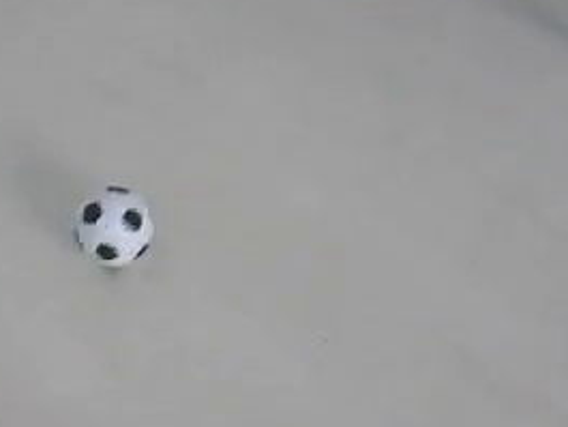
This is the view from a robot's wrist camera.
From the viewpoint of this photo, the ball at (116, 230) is 466 mm away.
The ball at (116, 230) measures 34 mm across.
